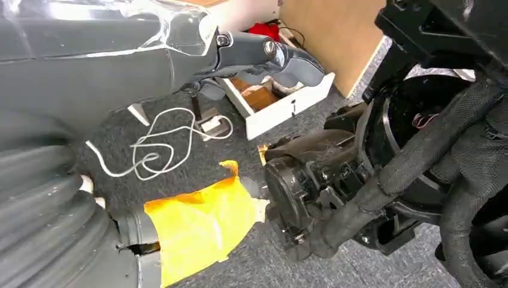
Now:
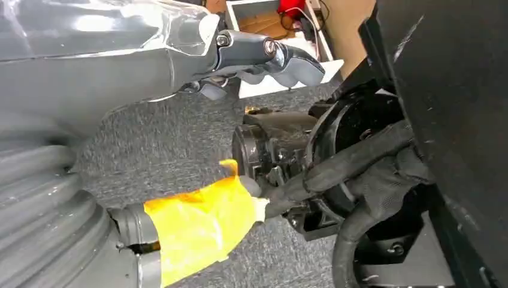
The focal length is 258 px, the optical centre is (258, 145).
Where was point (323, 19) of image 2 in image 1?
[300, 44]
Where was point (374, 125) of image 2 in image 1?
[423, 107]
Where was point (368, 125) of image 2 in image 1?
[417, 109]
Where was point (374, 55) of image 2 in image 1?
[404, 39]
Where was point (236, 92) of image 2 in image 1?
[244, 135]
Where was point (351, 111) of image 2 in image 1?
[395, 102]
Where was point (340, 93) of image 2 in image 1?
[372, 91]
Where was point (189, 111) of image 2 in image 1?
[205, 168]
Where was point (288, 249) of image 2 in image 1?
[351, 275]
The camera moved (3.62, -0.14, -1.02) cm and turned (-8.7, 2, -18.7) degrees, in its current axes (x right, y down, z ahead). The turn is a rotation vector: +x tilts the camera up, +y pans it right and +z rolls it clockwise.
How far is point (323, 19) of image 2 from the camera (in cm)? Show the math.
Same point in image 1: (300, 44)
Lens distortion: small
Without the rotation = (300, 44) rotated by (8.7, -2, 18.7) degrees = (332, 16)
Disparity in x = 332 − 323 = 9 px, too small to triangulate
Depth by eye ≈ 109.1 cm
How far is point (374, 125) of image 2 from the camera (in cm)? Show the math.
Same point in image 1: (423, 107)
Lens distortion: small
Without the rotation = (423, 107) rotated by (8.7, -2, 18.7) degrees = (423, 122)
Disparity in x = 423 − 374 = 49 px
Pixels from centre = 423 − 258 = 165 px
Depth = (focal length × move right − pixels from centre × move ahead) / disparity = (258 × 3.62 − 165 × (-1.02)) / 49 = (933.96 − (-168.3)) / 49 = 1102.26 / 49 = 22.5 cm
